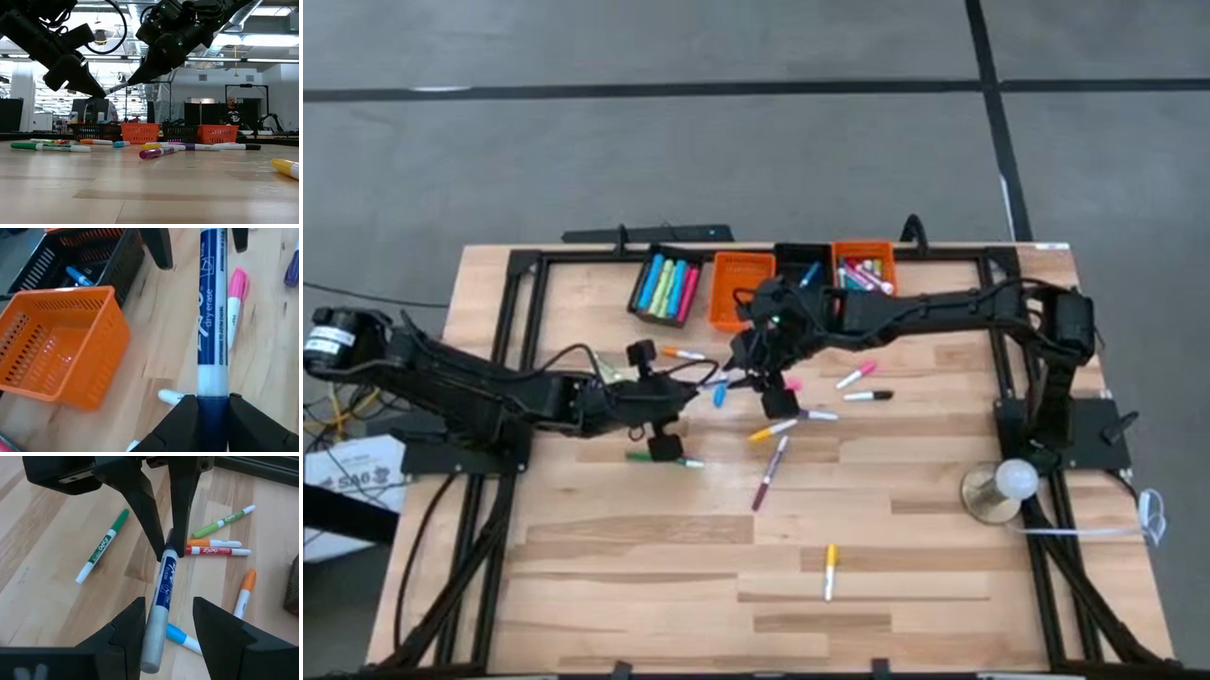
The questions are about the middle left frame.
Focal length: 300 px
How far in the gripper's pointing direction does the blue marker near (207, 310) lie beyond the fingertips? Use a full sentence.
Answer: The approach depth from the fingertips to the blue marker near (207, 310) is about 0.2 inches.
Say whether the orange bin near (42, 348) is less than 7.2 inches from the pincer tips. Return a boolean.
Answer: false
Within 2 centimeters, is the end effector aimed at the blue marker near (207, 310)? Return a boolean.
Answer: false
